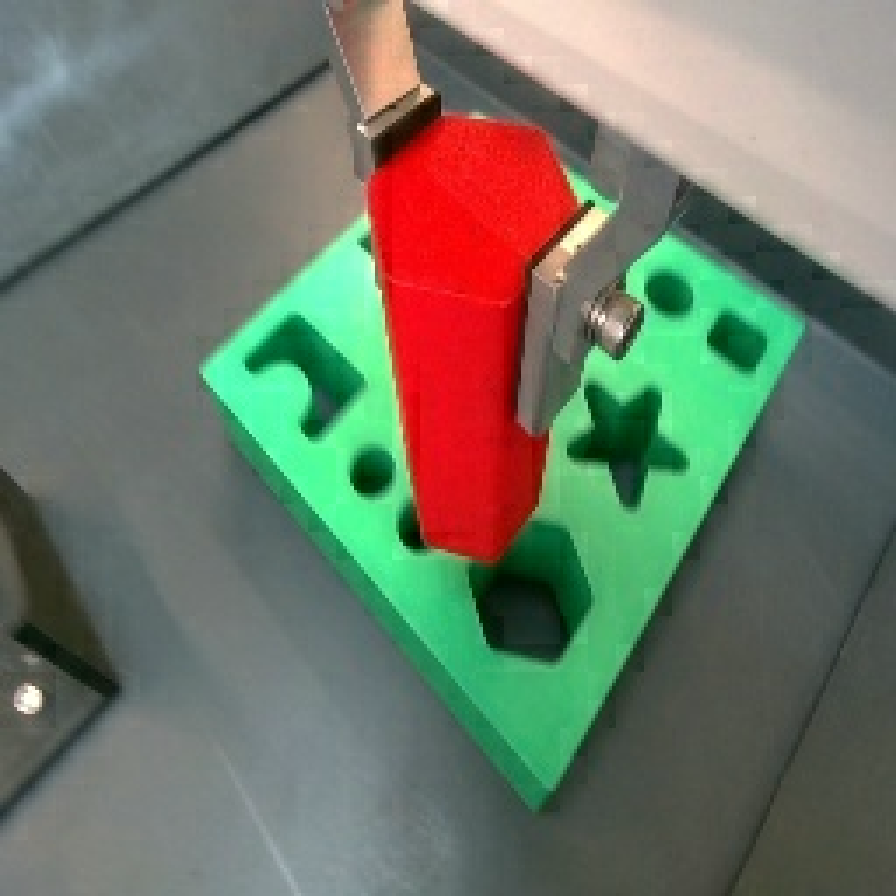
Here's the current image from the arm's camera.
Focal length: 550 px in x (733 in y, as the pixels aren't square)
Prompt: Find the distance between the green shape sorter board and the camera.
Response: Around 11.2 in

